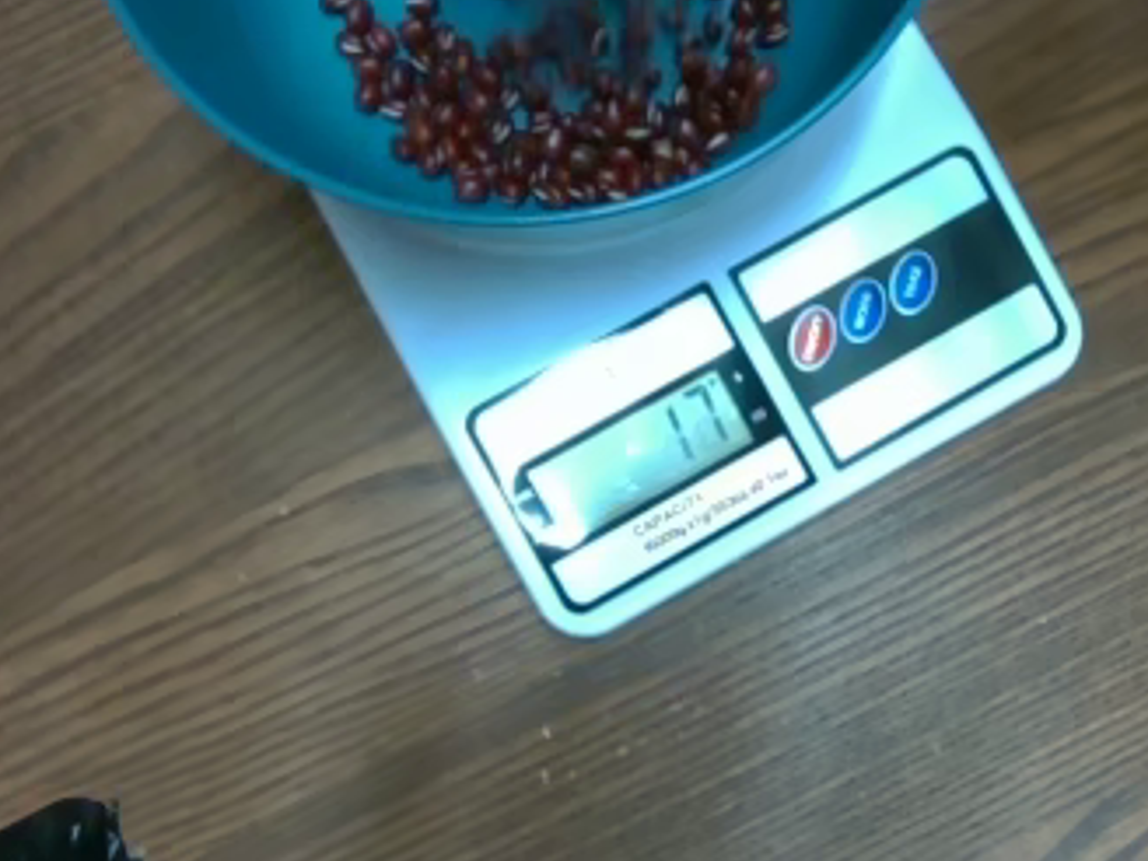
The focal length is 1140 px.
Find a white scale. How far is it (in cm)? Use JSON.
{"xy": [701, 358], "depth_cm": 27.6}
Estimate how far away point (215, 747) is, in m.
0.28
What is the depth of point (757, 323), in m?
0.28
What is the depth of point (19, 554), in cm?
28.9
